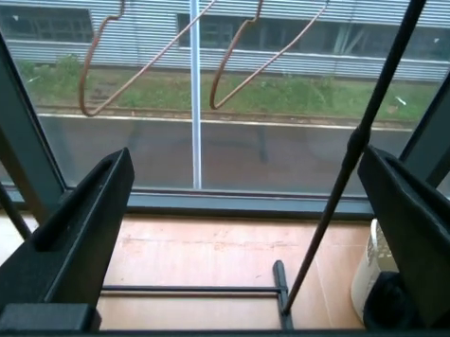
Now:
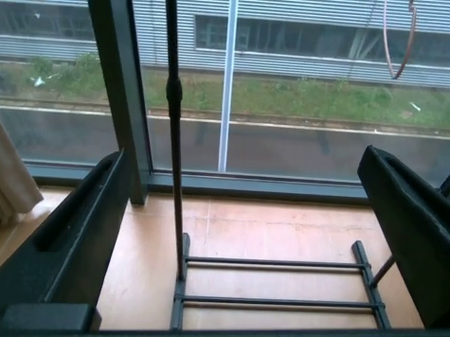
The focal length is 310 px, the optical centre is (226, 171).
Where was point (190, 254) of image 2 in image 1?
hidden
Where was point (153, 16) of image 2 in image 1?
[135, 16]
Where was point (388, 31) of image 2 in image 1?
[372, 26]
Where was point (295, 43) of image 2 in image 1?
[279, 39]
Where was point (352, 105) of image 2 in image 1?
[338, 102]
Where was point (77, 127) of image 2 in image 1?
[63, 129]
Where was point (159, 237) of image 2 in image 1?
hidden
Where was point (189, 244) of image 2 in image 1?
hidden
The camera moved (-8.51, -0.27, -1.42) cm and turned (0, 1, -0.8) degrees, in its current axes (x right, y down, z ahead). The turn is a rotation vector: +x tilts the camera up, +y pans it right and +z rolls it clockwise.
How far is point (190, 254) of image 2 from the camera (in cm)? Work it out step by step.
Same point in image 1: hidden, so can't triangulate
Depth ≈ 128.8 cm
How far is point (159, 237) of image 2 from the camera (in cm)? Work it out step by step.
Same point in image 1: hidden, so can't triangulate
Depth ≈ 134.3 cm
